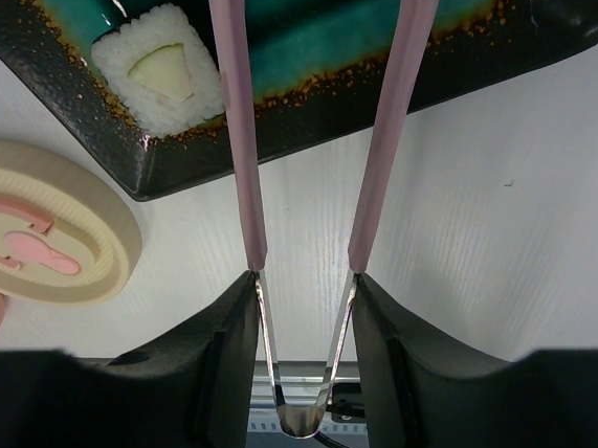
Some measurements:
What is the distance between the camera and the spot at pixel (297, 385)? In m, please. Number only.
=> 0.375
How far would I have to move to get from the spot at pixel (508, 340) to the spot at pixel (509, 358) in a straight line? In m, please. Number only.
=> 0.029
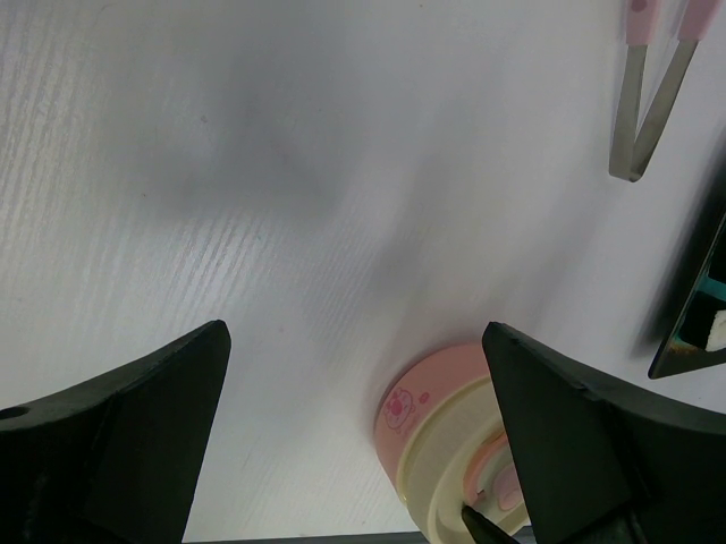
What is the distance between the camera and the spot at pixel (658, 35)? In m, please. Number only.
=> 0.259
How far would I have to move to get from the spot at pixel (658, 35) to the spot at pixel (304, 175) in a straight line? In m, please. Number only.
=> 0.230
